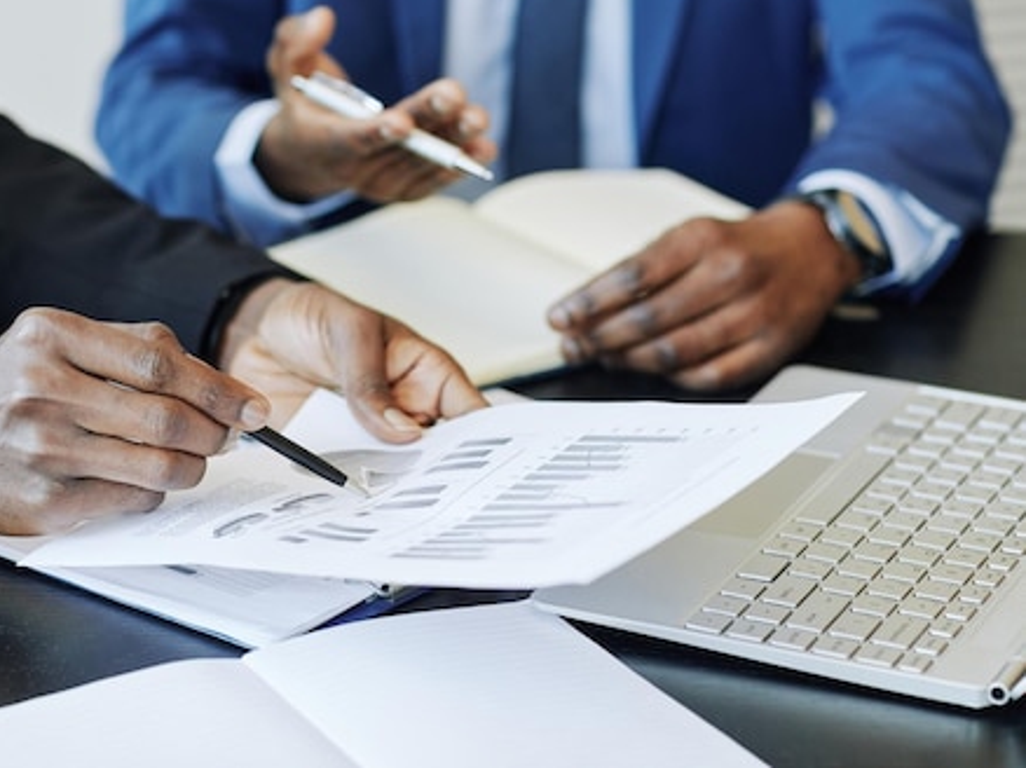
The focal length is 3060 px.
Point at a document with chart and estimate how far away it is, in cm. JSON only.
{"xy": [464, 492], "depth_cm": 112.9}
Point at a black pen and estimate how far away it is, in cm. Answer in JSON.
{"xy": [305, 457], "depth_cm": 117.1}
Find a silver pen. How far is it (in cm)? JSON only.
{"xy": [371, 108], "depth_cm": 150.9}
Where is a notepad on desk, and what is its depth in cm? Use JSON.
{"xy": [500, 258], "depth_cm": 151.7}
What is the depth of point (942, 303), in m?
1.524
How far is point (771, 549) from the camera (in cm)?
116.0
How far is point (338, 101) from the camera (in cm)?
153.7
